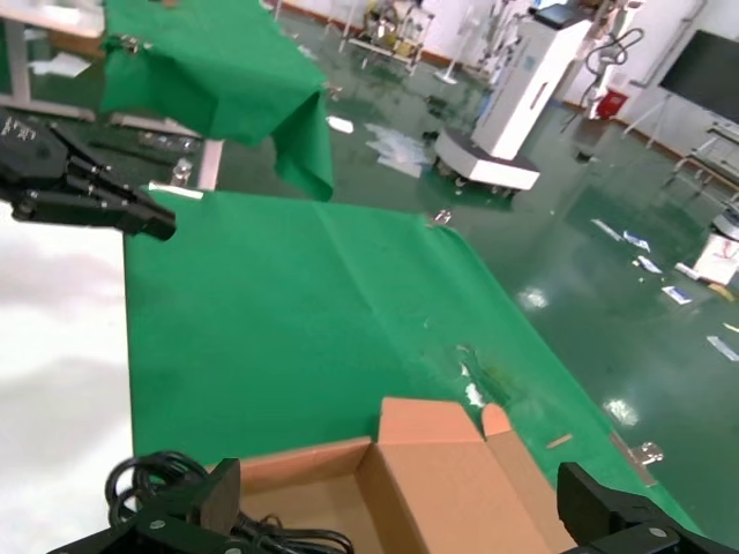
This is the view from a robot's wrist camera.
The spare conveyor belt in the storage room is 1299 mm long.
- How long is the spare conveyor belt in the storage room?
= The spare conveyor belt is 1299 mm long.
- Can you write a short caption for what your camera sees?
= An open cardboard box sits by a green-covered table in a cluttered robotics workspace.
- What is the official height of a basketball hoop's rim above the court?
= A regulation basketball rim is 10 feet, or about 3.05 metres, above the court.
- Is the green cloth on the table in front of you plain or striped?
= Plain
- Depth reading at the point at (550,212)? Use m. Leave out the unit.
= 3.27
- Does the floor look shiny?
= Yes, it reflects the lights.
